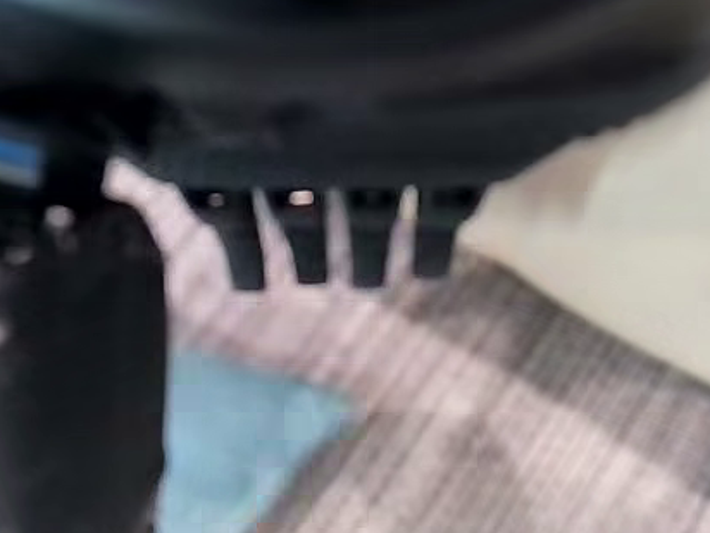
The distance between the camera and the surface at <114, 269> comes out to seventy-three millimetres.
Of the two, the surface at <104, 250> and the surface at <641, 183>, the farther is the surface at <641, 183>.
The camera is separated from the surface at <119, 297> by seventy-five millimetres.
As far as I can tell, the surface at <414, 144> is sixty-eight millimetres from the camera.
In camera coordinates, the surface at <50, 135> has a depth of sixty-three millimetres.
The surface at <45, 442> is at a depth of sixty-nine millimetres.
